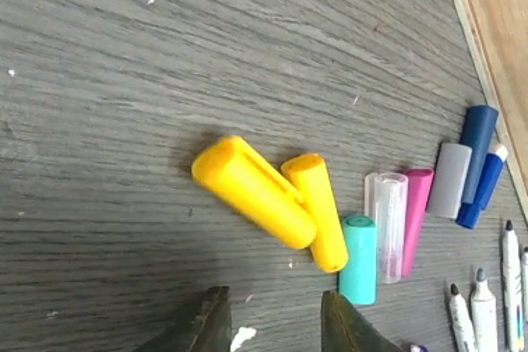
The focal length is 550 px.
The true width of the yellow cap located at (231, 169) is 0.5 in.
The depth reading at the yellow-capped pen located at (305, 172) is 5.9 in.
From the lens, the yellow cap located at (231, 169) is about 4.9 in away.
